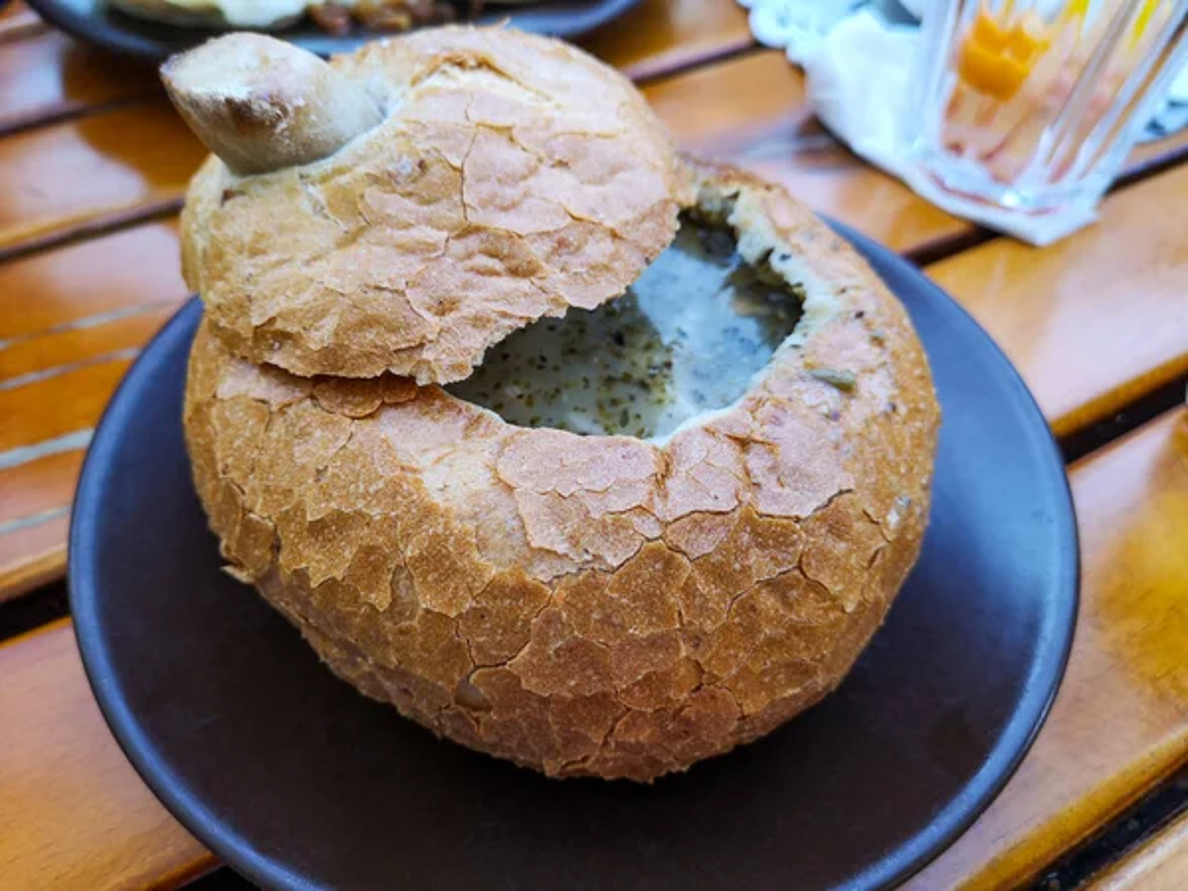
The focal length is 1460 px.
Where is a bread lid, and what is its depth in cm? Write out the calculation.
Pixel: (412, 195)
Opposite edges: (183, 214), (682, 179)
Span in pixels = √((682 - 183)² + (214 - 179)²) = 500 px
Actual span ≈ 10.2 cm
Depth = focal length × actual span / span in pixels = 1460 × 10.2 / 500 = 29.8 cm
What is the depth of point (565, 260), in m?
0.30
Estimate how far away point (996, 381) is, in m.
0.38
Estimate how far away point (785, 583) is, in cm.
29.3
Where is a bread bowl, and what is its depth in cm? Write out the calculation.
Pixel: (539, 511)
Opposite edges: (189, 214), (878, 624)
Span in pixels = √((878 - 189)² + (624 - 214)²) = 802 px
Actual span ≈ 16.3 cm
Depth = focal length × actual span / span in pixels = 1460 × 16.3 / 802 = 29.7 cm
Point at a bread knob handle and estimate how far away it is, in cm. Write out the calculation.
Pixel: (266, 101)
Opposite edges: (161, 78), (375, 125)
Span in pixels = √((375 - 161)² + (125 - 78)²) = 219 px
Actual span ≈ 4.4 cm
Depth = focal length × actual span / span in pixels = 1460 × 4.4 / 219 = 29.3 cm
